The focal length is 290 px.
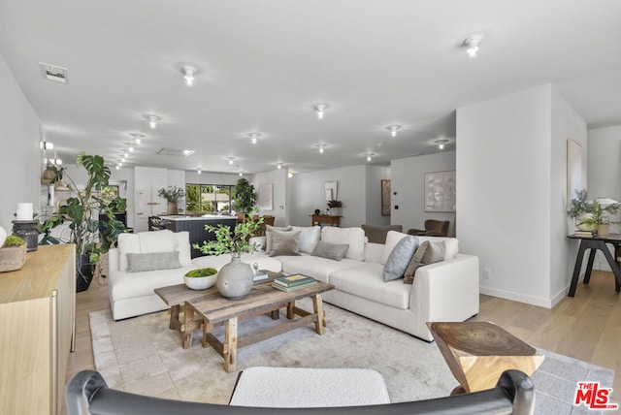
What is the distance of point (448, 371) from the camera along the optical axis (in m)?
2.06

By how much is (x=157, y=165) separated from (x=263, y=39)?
8088 mm

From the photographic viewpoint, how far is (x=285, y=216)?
10.6m

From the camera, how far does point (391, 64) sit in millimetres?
2701

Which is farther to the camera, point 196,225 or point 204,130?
point 196,225

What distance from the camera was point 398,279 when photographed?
2893mm

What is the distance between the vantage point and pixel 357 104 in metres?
3.78

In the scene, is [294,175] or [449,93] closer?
[449,93]

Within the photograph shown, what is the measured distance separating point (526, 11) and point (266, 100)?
2.62 meters

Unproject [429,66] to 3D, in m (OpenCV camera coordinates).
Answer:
(1.12, -1.33, 2.73)

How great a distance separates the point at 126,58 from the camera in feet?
8.41

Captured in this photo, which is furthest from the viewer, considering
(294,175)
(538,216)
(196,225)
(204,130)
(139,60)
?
(294,175)

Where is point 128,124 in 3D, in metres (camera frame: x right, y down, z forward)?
(-2.90, -1.32, 4.62)

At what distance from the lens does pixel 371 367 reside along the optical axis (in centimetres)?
212

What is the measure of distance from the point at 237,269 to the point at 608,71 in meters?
4.05

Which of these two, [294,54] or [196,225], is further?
[196,225]

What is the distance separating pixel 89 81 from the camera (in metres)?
3.03

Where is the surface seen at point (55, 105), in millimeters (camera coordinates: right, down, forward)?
(-3250, -1306, 3695)

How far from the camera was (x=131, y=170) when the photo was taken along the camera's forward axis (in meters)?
9.48

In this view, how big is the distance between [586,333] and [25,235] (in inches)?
181

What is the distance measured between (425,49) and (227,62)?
1745 millimetres

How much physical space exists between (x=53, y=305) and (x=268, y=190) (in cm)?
1020

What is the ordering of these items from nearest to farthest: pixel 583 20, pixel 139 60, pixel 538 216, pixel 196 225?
pixel 583 20
pixel 139 60
pixel 538 216
pixel 196 225
